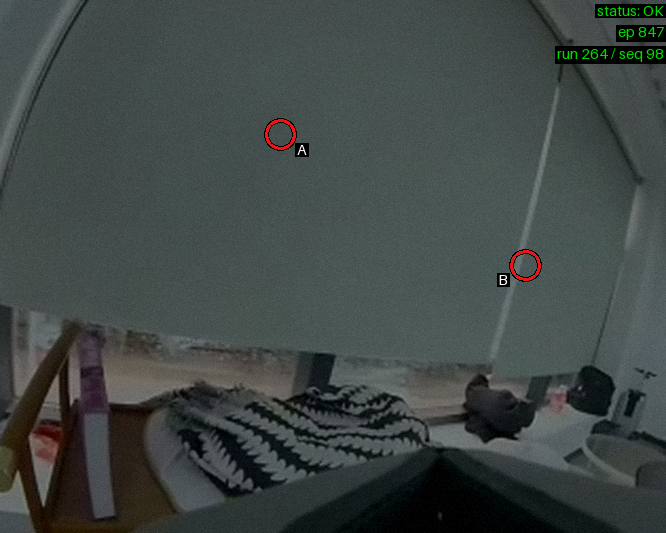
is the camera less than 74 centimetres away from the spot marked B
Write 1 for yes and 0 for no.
0
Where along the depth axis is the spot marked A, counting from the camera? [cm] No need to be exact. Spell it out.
Eighty-three centimetres
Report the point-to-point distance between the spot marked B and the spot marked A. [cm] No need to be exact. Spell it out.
One hundred twenty-three centimetres
